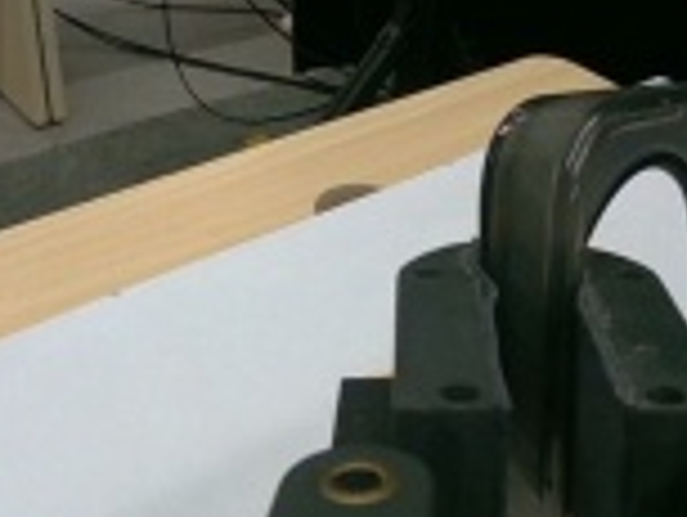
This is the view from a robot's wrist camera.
Operator: What's the range from the camera to point (352,227) in feet?
Robot: Somewhere near 1.6 ft.
Operator: What's the range from the camera to point (213,119) in feet?
Robot: Somewhere near 6.2 ft.
Operator: What's the range from the camera to point (590,280) in feet?
Robot: Somewhere near 0.3 ft.
Operator: What's the range from the camera to point (136,74) in feet?
Robot: Somewhere near 6.6 ft.
Operator: What's the range from the camera to point (42,105) in feet?
Robot: Somewhere near 6.0 ft.
Operator: What's the range from the camera to point (83,51) in feet?
Robot: Somewhere near 6.8 ft.
Operator: How far does point (352,20) lie from the point of view of this shot in feet?
Robot: It's 5.4 ft away.
